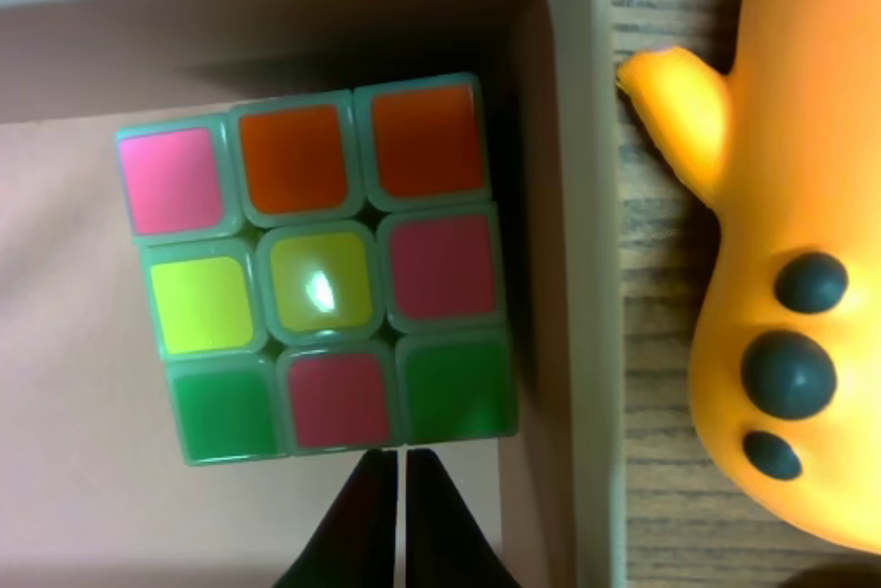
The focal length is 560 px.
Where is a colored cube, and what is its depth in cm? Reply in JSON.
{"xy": [420, 118], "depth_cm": 8.0}
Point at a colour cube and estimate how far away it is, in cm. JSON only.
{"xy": [332, 321], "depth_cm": 8.5}
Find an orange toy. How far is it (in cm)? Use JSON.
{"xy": [802, 139], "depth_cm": 9.6}
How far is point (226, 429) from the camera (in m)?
0.09
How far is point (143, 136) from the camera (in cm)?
8.4
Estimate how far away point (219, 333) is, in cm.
8.6
